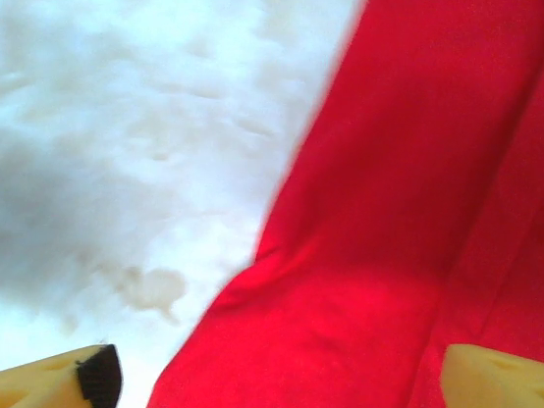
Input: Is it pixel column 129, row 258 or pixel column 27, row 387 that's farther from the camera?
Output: pixel column 129, row 258
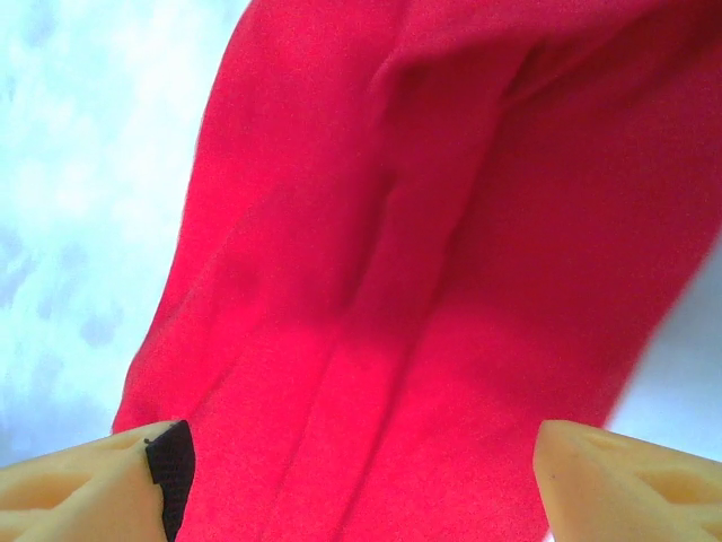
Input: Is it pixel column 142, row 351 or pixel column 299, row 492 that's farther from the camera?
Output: pixel column 142, row 351
